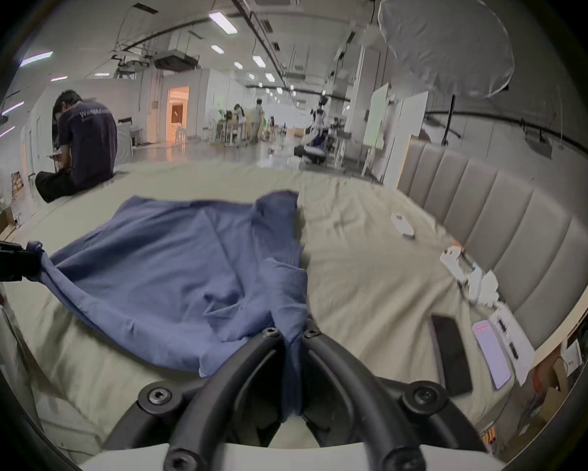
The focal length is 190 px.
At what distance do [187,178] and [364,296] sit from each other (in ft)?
1.767

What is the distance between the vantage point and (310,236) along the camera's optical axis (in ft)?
1.111

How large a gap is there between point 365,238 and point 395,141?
3.316m

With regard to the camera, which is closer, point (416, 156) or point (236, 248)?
point (236, 248)

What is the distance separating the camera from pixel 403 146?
2.416 m

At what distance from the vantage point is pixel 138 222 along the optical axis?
0.911 ft

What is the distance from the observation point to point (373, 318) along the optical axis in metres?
0.213

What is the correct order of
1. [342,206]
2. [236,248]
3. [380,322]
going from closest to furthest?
[380,322] → [236,248] → [342,206]

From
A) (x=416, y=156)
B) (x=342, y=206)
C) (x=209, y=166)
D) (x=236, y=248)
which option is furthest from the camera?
(x=416, y=156)

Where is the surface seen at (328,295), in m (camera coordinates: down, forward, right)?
(0.080, 0.239, 0.046)

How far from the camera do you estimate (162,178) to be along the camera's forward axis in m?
0.458

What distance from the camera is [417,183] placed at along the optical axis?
2.742ft

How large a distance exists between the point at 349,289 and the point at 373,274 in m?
0.060

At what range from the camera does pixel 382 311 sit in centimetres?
22.3

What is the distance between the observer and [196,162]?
1.975 ft

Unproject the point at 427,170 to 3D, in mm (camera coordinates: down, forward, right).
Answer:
(-334, 749, 677)

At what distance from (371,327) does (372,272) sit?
0.104m

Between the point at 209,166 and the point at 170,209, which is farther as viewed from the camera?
the point at 209,166

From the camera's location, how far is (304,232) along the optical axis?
0.347 metres

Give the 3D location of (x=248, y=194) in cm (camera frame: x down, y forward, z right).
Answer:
(-10.1, 43.8, -11.0)

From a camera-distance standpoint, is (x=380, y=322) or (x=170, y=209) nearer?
(x=380, y=322)

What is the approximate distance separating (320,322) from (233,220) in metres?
0.237

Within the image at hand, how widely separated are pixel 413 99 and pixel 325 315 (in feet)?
11.307
